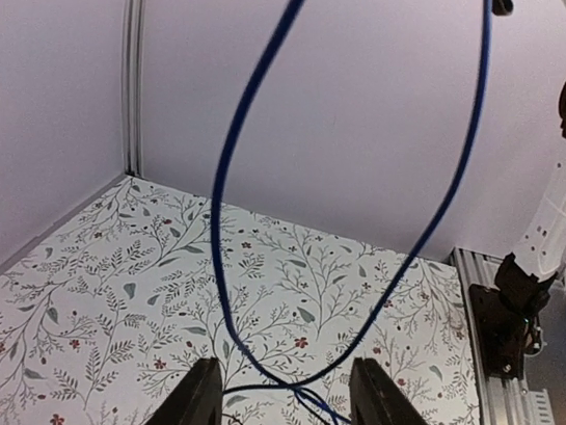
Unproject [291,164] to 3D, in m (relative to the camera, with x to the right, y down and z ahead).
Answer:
(0.016, -0.092, 0.679)

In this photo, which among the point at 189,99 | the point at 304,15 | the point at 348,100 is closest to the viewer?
the point at 304,15

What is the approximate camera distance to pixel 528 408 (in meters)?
0.364

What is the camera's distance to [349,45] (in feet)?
1.779

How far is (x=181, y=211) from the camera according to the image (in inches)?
25.39

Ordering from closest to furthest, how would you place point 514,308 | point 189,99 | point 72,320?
point 72,320, point 514,308, point 189,99

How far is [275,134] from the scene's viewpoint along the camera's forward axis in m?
0.655

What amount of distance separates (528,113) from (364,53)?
32.1cm

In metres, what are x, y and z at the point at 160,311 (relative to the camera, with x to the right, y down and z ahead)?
(-0.165, 0.134, 0.447)

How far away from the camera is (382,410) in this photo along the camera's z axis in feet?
0.229

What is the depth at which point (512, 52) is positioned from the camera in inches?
18.51

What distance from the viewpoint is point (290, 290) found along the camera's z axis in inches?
20.56

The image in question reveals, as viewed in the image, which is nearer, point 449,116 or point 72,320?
point 72,320

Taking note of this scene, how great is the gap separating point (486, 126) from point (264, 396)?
0.559m

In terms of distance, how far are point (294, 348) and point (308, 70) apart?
1.469ft

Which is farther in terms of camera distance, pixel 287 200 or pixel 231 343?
pixel 287 200

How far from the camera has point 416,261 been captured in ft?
2.064

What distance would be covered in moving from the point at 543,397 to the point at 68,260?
2.478 feet

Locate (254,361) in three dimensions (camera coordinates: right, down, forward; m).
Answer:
(-0.033, 0.175, 0.393)

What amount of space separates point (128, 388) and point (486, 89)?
689 millimetres

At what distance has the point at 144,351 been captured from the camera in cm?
38.9

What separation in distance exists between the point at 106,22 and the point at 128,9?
6.3 centimetres

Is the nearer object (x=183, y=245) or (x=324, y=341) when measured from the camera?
(x=324, y=341)
